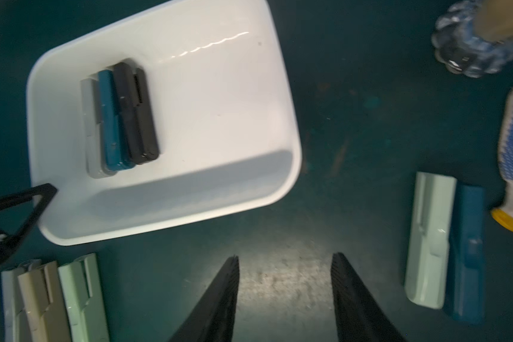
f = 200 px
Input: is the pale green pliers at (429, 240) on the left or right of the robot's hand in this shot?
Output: right
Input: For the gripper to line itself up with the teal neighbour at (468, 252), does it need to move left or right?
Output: right
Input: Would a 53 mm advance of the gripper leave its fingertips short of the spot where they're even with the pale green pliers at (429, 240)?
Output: yep
